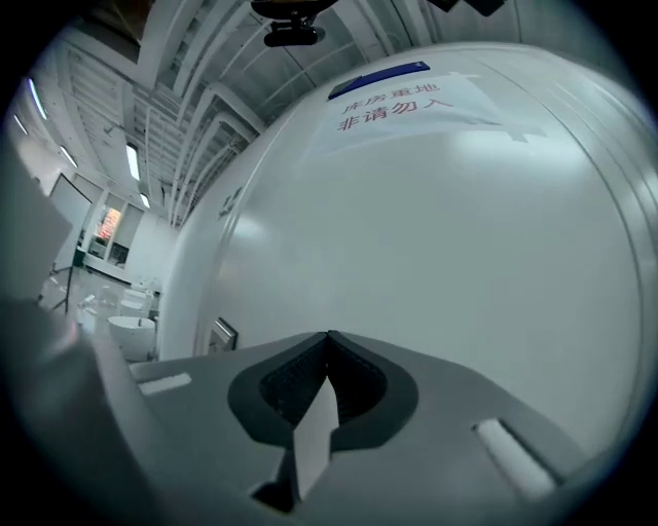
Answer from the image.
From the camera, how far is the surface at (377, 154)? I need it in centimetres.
Looks like 16.1 centimetres.
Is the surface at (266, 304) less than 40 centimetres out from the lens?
Yes.
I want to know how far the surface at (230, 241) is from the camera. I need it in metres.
Approximately 0.298 metres.
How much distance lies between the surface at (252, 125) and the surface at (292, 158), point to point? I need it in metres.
~1.083 metres
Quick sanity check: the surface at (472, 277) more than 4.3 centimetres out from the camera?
Yes.
